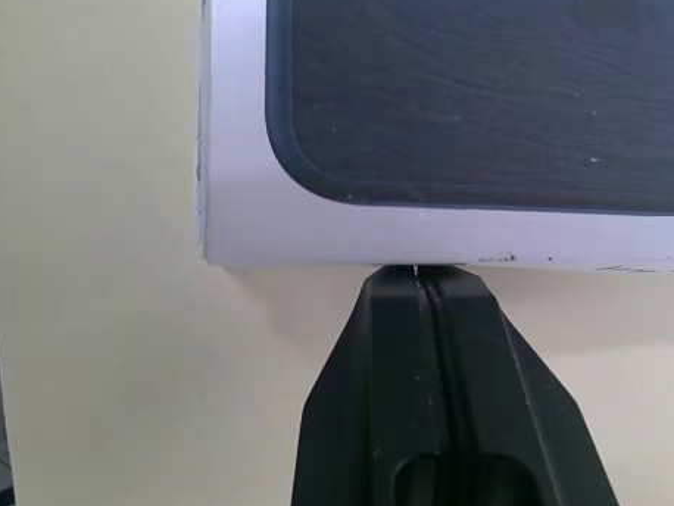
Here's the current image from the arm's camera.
Q: For the log: distance between pixel (383, 240) and pixel (671, 115)?
[a] 2 in
[b] 7 in
[c] 4 in
[d] 3 in
A: d
Q: Estimate the camera's range to pixel (671, 115).
[a] 3 in
[b] 7 in
[c] 13 in
[d] 4 in
A: d
Q: From this vantage point, how far off is pixel (609, 203)?
[a] 4 in
[b] 8 in
A: a
Q: What depth would a depth sensor at the camera report for pixel (499, 46)?
[a] 4 in
[b] 7 in
A: a
